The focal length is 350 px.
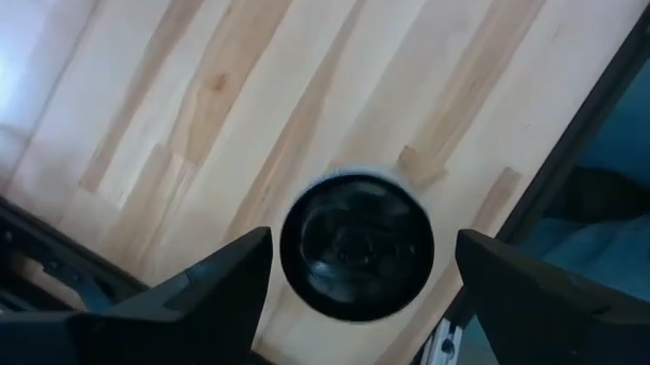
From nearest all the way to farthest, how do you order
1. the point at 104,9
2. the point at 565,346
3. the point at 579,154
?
the point at 565,346, the point at 579,154, the point at 104,9

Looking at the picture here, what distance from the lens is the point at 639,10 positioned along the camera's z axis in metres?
0.24

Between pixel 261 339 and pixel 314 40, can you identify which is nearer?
pixel 314 40

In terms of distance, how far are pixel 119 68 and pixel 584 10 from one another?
1.177 ft

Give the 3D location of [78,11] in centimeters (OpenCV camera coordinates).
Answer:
(-19.8, -13.7, 27.7)

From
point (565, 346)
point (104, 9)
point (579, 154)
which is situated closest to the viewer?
point (565, 346)

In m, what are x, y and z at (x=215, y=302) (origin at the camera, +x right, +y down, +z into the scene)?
(-0.021, 0.023, 0.067)

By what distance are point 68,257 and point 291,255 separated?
0.27 meters

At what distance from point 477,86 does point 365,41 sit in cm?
9.1

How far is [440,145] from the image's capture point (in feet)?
0.86

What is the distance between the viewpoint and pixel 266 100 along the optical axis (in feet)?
0.89

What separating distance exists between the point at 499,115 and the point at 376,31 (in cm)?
11.3

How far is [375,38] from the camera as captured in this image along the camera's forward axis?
259mm

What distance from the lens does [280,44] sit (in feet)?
0.87

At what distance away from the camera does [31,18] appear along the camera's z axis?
0.922ft

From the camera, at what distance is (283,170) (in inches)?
10.81

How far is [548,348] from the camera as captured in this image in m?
0.07

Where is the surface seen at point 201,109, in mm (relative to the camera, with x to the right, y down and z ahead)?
(-98, -58, 276)

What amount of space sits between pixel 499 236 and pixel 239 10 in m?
0.27

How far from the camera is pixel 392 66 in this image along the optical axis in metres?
0.26

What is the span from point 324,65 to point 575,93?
0.621 ft

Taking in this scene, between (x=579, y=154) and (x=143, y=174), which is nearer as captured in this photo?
(x=579, y=154)

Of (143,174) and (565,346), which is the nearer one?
(565,346)
